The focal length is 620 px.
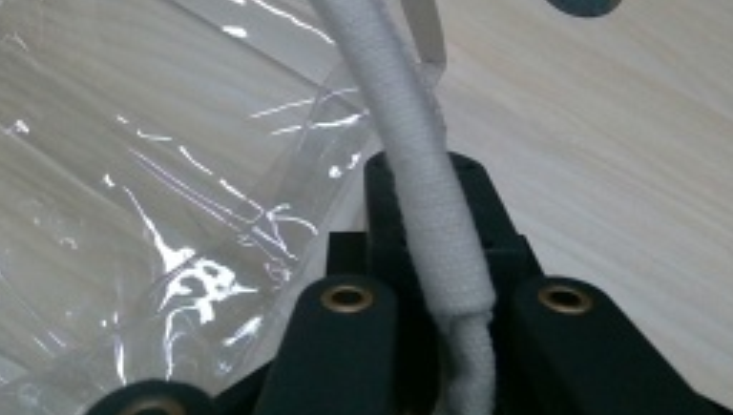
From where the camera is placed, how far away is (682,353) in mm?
273

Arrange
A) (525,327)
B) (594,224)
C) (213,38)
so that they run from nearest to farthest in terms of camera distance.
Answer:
1. (525,327)
2. (594,224)
3. (213,38)

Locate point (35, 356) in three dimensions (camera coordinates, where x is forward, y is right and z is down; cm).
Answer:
(25.8, -13.5, 6.0)

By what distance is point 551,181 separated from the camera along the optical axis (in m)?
0.295

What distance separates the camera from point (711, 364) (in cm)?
27.2

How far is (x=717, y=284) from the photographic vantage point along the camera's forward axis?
283mm

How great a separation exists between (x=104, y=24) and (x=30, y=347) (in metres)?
0.158

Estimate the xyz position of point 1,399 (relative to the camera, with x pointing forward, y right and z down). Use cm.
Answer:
(25.2, -14.5, 7.6)

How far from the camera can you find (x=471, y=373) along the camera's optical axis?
0.078m

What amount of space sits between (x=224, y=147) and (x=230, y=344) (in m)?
0.090

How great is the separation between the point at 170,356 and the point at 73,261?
2.37 inches

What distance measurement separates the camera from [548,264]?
0.925 feet

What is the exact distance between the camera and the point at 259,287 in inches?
10.67

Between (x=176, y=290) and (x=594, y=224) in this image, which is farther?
(x=594, y=224)

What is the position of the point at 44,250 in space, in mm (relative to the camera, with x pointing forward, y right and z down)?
(271, -140, 18)

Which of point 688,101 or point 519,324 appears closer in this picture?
point 519,324

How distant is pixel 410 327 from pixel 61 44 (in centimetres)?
28.8

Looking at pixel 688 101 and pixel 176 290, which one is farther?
pixel 688 101

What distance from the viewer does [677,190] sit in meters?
0.297

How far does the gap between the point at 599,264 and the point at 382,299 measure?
0.767ft

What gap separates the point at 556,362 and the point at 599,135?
26.4 centimetres

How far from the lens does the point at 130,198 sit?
28.0cm

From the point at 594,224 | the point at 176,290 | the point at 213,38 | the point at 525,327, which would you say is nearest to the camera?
the point at 525,327
